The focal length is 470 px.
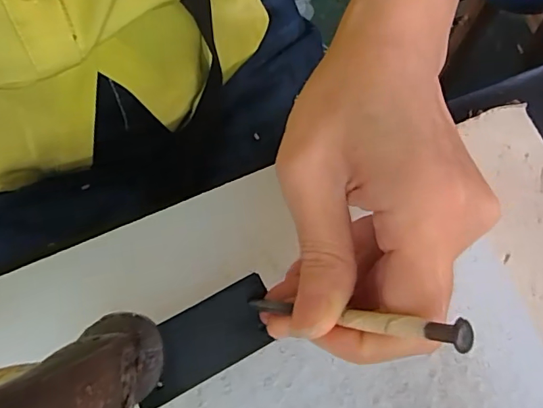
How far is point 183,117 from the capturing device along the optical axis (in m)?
0.335

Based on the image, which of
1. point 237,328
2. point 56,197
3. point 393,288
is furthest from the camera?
point 56,197

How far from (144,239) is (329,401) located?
4.04 inches

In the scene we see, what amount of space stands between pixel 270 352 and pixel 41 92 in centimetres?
20.2

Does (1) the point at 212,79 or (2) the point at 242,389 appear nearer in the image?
(2) the point at 242,389

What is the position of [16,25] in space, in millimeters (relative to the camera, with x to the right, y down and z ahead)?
(-113, -80, 207)

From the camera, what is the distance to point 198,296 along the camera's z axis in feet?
0.675

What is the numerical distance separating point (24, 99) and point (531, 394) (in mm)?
306

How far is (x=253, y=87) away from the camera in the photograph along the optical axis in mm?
350

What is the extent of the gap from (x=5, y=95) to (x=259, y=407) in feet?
0.743

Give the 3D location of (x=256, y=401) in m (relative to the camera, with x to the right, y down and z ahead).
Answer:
(-0.006, 0.078, 0.198)

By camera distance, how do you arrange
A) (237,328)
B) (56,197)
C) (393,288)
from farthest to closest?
(56,197)
(237,328)
(393,288)

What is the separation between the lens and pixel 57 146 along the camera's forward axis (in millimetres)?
299

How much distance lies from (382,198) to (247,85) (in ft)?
0.772

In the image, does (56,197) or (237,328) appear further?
(56,197)

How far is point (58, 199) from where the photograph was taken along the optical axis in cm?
33.1

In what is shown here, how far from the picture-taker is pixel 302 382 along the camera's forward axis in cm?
19.9

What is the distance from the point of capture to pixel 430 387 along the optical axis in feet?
0.664

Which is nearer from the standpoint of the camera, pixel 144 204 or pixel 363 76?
pixel 363 76

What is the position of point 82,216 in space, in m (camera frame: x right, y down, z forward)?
(-0.130, 0.007, 0.331)

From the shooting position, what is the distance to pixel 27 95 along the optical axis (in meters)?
0.280

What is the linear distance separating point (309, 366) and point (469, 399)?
0.070 metres

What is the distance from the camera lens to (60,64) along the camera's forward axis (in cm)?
23.6
